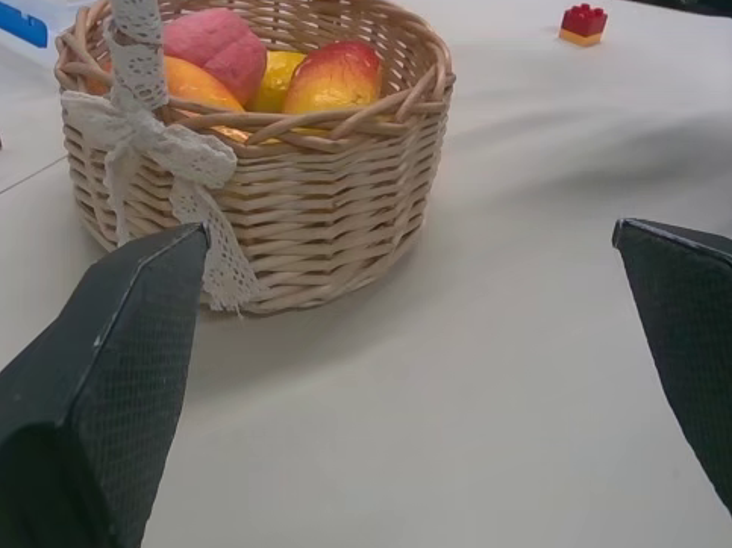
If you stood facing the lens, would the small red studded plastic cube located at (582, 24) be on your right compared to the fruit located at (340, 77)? No.
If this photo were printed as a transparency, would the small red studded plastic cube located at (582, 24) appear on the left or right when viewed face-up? Right.
